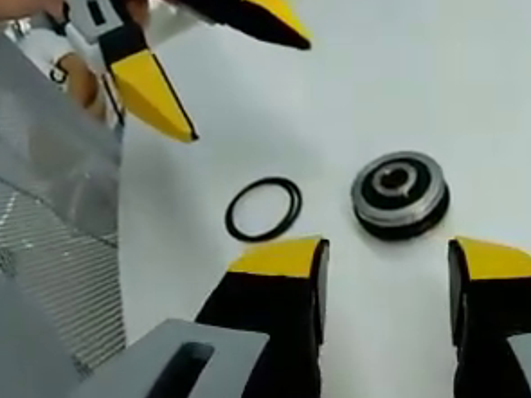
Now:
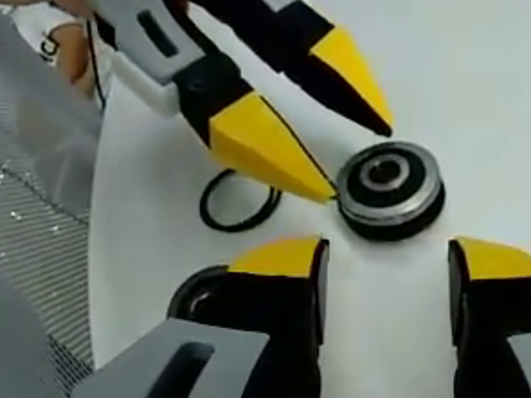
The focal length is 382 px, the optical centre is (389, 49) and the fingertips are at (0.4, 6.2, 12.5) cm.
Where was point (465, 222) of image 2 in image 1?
[467, 223]
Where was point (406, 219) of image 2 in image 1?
[414, 220]
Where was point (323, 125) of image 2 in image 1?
[335, 139]
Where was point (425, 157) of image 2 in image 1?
[431, 164]
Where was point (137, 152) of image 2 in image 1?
[160, 171]
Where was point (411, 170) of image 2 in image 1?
[418, 176]
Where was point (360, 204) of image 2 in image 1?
[373, 207]
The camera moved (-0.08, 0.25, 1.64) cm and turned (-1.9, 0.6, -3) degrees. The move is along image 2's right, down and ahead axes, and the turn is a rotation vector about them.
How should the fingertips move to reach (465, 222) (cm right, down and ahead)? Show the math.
Match in image 1: (467, 223)
Lens distortion: too large to triangulate
Estimated depth ≈ 13.7 cm
Right of the camera ≈ 3.0 cm
Down from the camera ≈ 6.8 cm
From the fingertips = (right, down, depth) - fingertips = (3.0, 6.8, 13.7) - (0.4, 6.2, 12.5) = (2.6, 0.6, 1.2) cm
Between the fingers? maybe
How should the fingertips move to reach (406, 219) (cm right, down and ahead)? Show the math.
Match in image 1: (414, 220)
Lens distortion: too large to triangulate
Estimated depth ≈ 12.9 cm
Right of the camera ≈ 0.6 cm
Down from the camera ≈ 6.2 cm
From the fingertips = (right, down, depth) - fingertips = (0.6, 6.2, 12.9) - (0.4, 6.2, 12.5) = (0.2, 0.0, 0.4) cm
Between the fingers? yes
